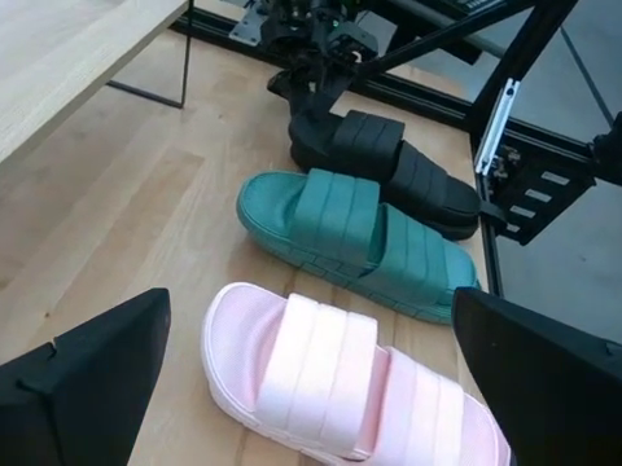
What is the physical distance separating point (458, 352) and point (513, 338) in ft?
1.254

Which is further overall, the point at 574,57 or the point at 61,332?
the point at 574,57

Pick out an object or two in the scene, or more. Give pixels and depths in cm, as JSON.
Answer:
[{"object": "pink slide", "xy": [340, 376], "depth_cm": 28.6}]

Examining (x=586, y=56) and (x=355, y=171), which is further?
(x=586, y=56)

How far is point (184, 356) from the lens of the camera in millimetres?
350

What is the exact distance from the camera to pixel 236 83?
0.648 meters

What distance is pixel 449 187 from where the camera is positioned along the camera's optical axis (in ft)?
1.785

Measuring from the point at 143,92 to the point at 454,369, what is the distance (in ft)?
1.705

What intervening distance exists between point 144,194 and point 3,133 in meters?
0.195

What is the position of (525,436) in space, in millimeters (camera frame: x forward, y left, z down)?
(85, -42, 40)

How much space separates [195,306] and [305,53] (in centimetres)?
33.5

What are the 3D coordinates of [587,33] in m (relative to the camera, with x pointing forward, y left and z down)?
(4.292, -2.683, -1.951)

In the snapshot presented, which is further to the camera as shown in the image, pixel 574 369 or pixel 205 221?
pixel 205 221

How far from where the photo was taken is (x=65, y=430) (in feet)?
0.197

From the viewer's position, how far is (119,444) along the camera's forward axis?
0.078 m

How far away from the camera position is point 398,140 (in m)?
0.500

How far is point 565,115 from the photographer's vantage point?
9.579ft

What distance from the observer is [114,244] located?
402 millimetres
